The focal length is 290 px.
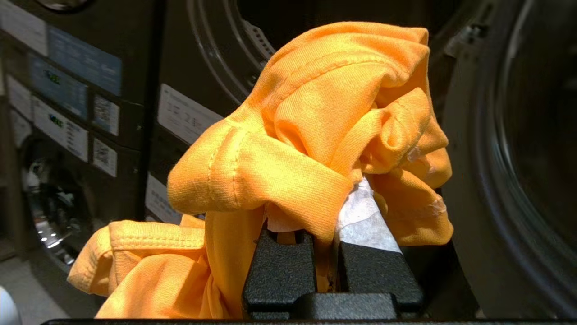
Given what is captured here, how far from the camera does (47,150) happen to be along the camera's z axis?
0.993 metres

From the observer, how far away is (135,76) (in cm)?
70.2

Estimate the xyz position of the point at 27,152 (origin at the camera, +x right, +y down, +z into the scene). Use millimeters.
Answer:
(-979, -35, 1102)

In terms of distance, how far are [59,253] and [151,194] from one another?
70.1cm

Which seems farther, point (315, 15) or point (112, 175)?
point (112, 175)

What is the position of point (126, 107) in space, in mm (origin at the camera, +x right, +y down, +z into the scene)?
(-409, -138, 744)

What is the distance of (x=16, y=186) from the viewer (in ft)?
4.149

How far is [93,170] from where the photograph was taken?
88.5 centimetres

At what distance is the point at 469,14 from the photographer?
380mm

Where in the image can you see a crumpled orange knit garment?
(316, 135)

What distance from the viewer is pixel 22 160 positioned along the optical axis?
1146 mm

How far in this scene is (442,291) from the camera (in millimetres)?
480

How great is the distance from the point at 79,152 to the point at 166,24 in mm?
536

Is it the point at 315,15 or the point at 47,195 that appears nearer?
the point at 315,15

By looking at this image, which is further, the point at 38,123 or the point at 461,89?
the point at 38,123

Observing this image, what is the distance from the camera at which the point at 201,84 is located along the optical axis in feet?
1.920

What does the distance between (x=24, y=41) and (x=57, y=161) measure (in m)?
0.375

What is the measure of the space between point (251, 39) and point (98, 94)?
0.480 metres
